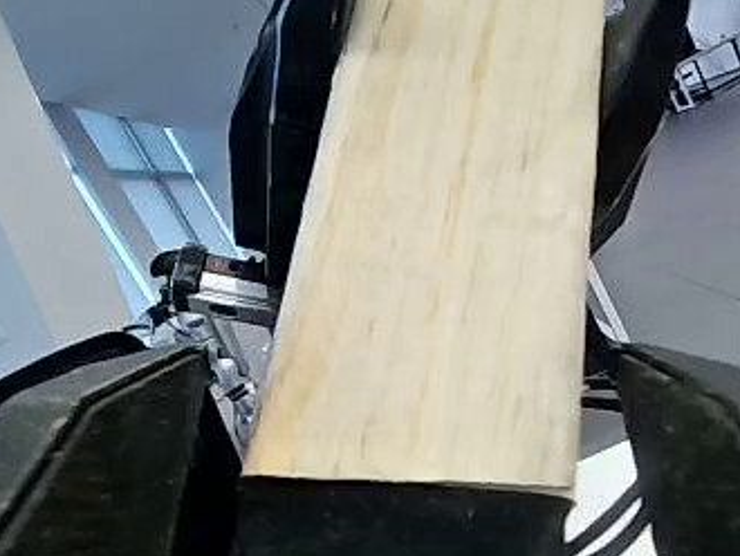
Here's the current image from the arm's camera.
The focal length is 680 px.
1. How far back from the lens is the point at column 548, row 108 in cm? Use a full sentence.
Seen from the camera, the point at column 548, row 108 lies at a depth of 11 cm.
2. Does the point at column 23, row 406 lie farther from the camera than the point at column 503, row 110?
No.
3. Of the point at column 34, row 536 and the point at column 357, row 128, which has the smaller depth? Use a full sentence.
Between the point at column 34, row 536 and the point at column 357, row 128, the one more in the foreground is the point at column 34, row 536.
4. Please tell me the depth of the point at column 371, row 175 as seen from the camera. In cm, please. Use a full sentence.
The point at column 371, row 175 lies at roughly 10 cm from the camera.
5. dist the point at column 503, row 110 to the point at column 333, row 227 in cm? Use a full sentence.
The Euclidean distance from the point at column 503, row 110 to the point at column 333, row 227 measures 3 cm.
6. Estimate how far from the lens the point at column 333, row 227 is. In cm, please. Use a full sentence.
The z-distance from the camera to the point at column 333, row 227 is 10 cm.
7. Using depth, how far is the point at column 357, row 128 from the point at column 548, row 108 in cm? Use a full sentence.
The Euclidean distance from the point at column 357, row 128 to the point at column 548, row 108 measures 3 cm.
